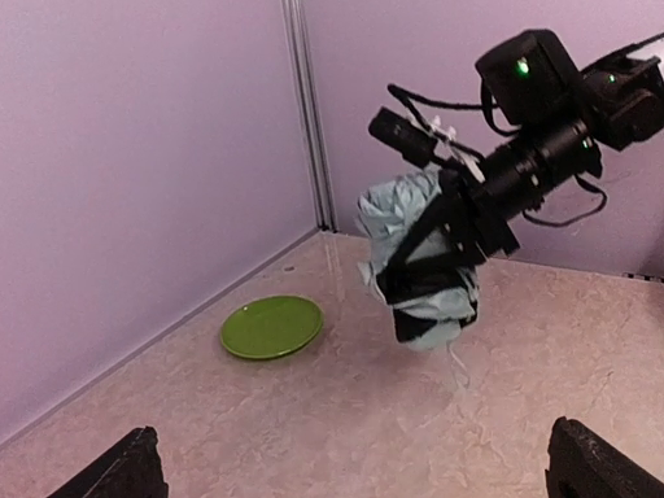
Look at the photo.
Input: Find out if the surface at x=143, y=60 is farther than 90cm from the camera
Output: no
Input: Tell me the distance between the camera and the surface at x=621, y=368. [centimeters]
Output: Close to 46.0cm.
Input: Give me the depth of the surface at x=340, y=314. [centimeters]
Output: Roughly 68.0cm from the viewpoint.
Input: which is deeper the surface at x=346, y=261 or the surface at x=3, y=4
Output: The surface at x=346, y=261 is the more distant one.
